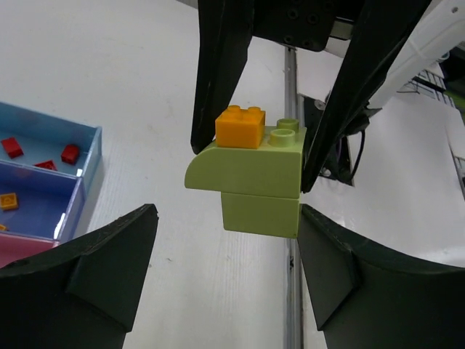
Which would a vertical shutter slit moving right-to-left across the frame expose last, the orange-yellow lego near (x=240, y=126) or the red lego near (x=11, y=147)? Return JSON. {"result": "the red lego"}
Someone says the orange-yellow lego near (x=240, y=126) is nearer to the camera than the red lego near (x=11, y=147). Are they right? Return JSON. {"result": "yes"}
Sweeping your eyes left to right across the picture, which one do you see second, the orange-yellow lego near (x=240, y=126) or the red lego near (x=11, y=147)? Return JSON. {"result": "the orange-yellow lego"}
